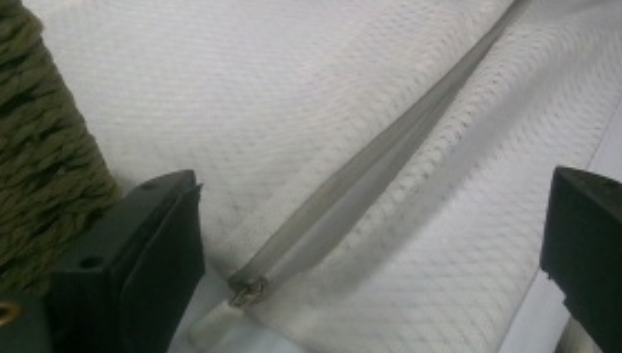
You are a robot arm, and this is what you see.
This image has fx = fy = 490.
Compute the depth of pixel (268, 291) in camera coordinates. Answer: That's 6.8 inches.
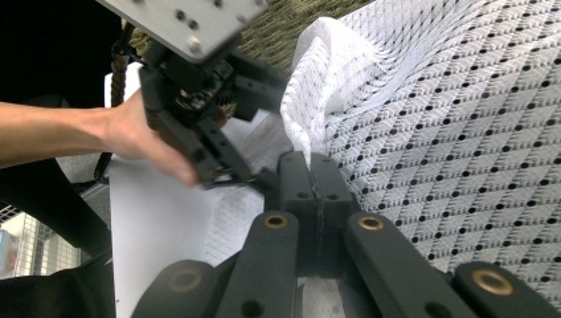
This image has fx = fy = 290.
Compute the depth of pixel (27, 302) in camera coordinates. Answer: That's 12.1 inches.
